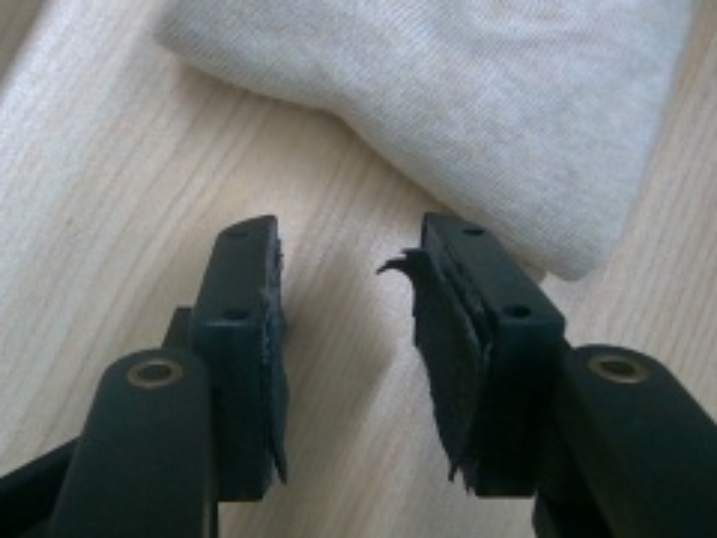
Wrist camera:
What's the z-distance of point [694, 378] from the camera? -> 13.6 cm
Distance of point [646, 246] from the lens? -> 13.6 cm
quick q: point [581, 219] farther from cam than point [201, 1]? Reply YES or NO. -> YES
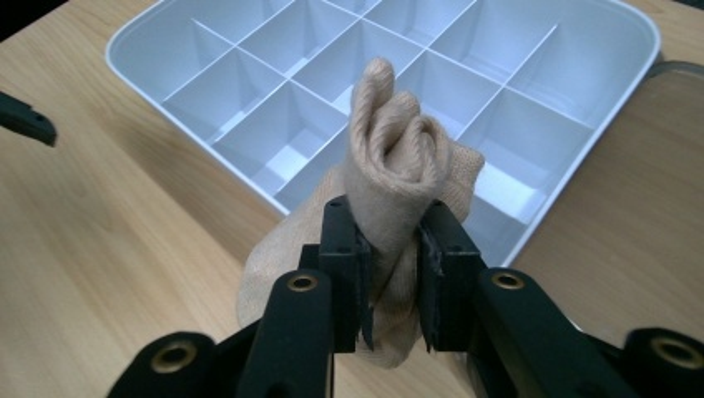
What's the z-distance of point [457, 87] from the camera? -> 26.1 cm
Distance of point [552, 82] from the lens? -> 28.3 cm
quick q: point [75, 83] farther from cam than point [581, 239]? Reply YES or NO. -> YES
